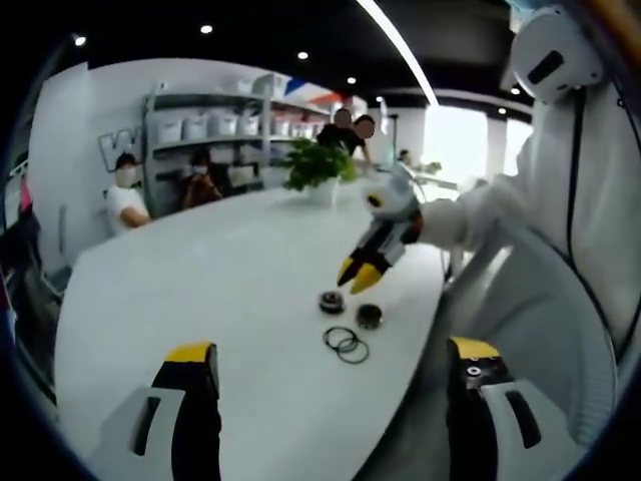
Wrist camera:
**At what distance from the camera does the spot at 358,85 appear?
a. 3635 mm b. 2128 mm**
a

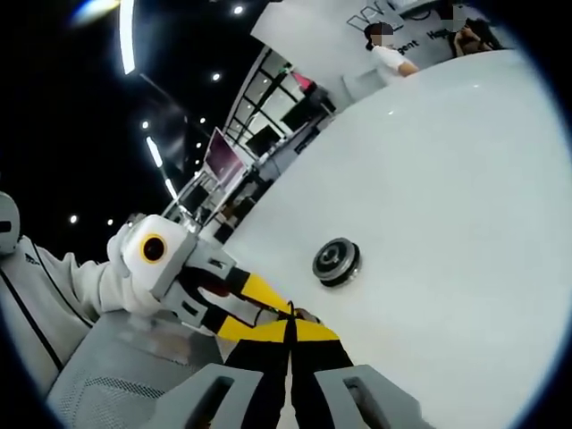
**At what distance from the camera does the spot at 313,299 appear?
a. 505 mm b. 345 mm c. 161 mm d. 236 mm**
c

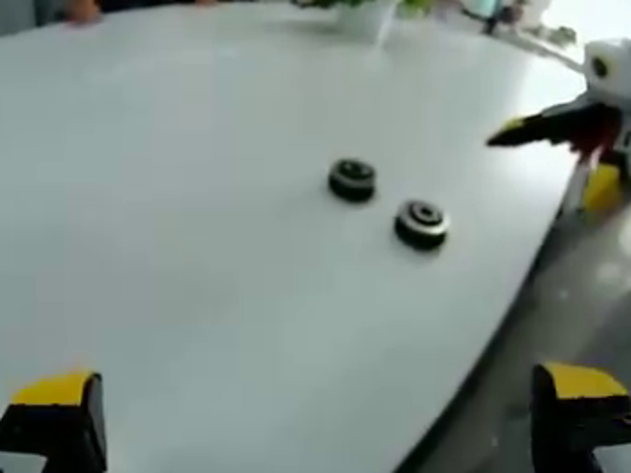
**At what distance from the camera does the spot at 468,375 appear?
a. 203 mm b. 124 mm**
a

